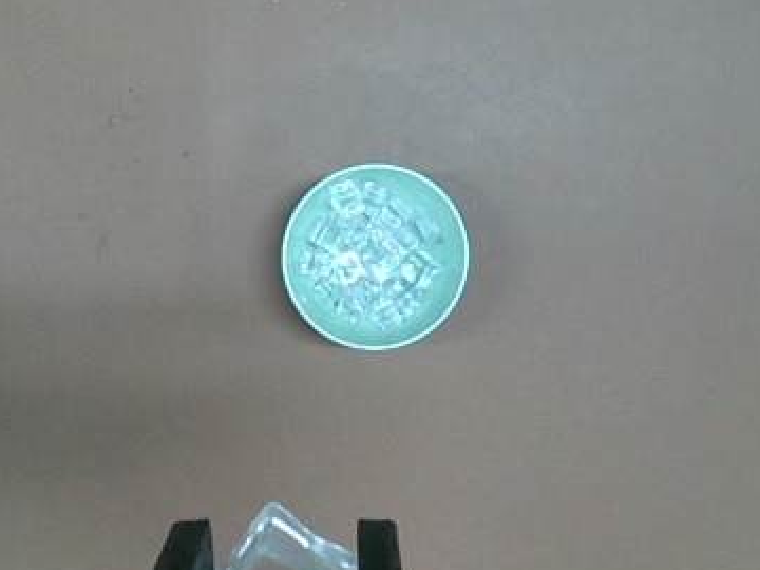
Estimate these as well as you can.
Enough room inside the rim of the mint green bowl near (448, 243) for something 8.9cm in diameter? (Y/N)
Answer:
Y
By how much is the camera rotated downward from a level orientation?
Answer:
81 degrees
